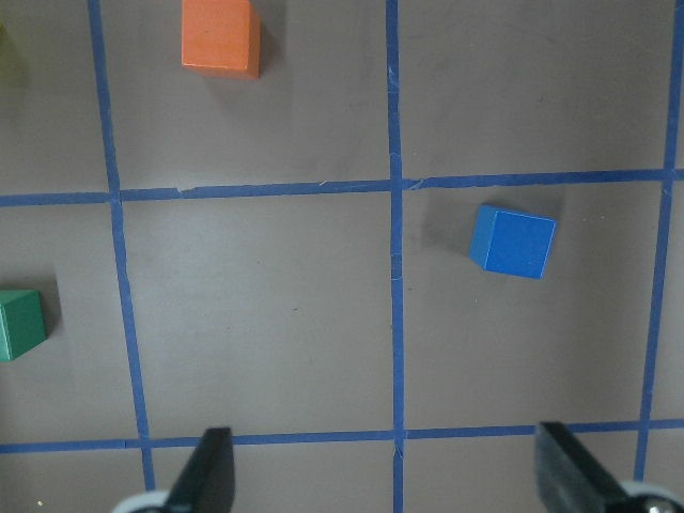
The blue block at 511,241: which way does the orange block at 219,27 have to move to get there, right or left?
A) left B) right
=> B
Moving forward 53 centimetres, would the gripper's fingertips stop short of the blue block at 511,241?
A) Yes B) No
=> B
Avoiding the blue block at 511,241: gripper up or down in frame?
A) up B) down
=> B
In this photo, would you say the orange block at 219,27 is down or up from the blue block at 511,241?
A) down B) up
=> B
